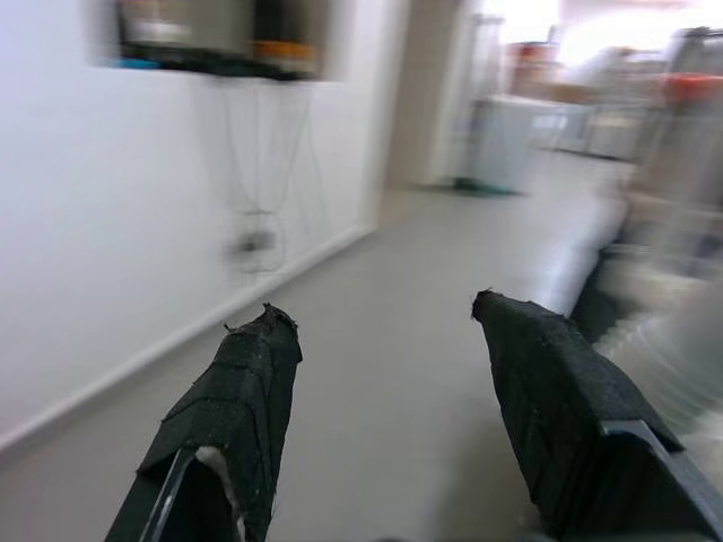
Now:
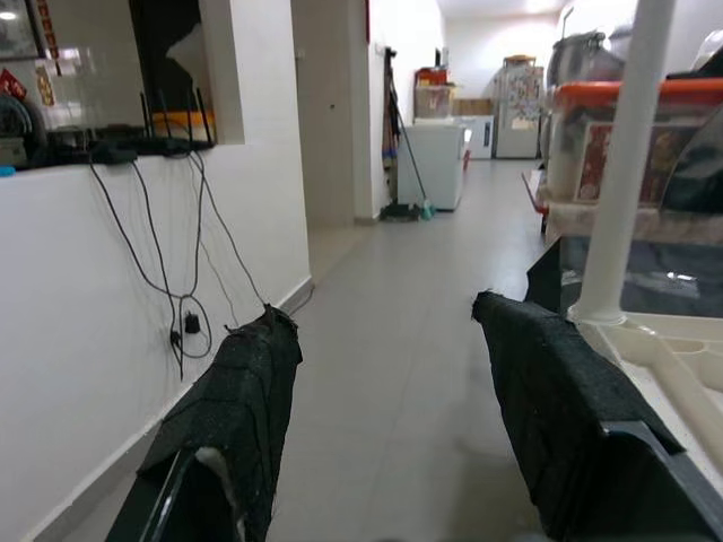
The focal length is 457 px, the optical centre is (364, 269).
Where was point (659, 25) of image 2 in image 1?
out of view
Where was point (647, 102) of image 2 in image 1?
out of view
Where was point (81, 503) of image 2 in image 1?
[152, 368]
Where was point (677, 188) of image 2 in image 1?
out of view
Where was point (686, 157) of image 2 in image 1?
out of view
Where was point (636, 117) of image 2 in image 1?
out of view
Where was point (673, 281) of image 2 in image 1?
out of view
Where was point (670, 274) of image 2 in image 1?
out of view
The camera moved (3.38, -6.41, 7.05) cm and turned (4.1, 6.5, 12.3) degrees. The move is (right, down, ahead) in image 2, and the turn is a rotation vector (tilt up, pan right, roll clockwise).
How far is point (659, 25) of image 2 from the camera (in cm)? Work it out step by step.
In image 1: out of view, so can't triangulate
Depth by eye ≈ 38.4 cm
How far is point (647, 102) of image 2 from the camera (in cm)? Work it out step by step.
In image 1: out of view, so can't triangulate
Depth by eye ≈ 40.6 cm
